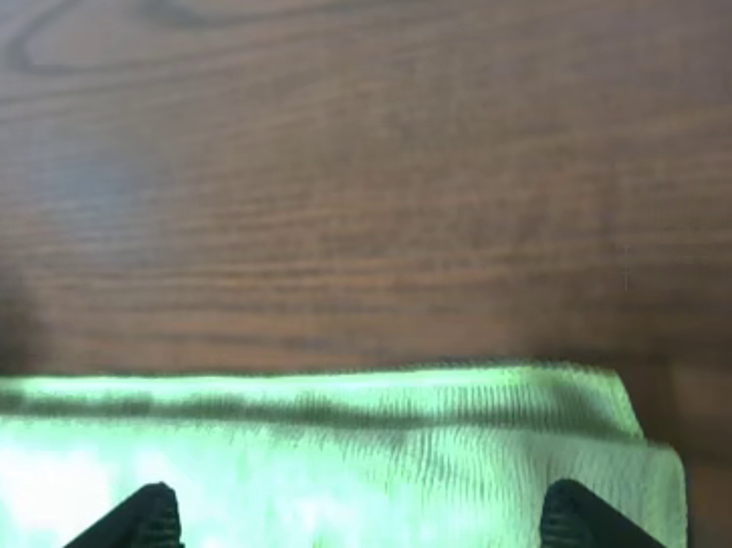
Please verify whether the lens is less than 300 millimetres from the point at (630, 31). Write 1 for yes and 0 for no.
1

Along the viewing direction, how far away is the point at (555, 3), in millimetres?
It's 234 millimetres away.

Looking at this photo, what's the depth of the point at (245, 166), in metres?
The point at (245, 166) sits about 0.268 metres away.

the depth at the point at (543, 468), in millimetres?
Roughly 159 millimetres.

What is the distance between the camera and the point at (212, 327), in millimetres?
Somewhere near 242 millimetres.

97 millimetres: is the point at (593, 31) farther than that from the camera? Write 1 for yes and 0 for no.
1

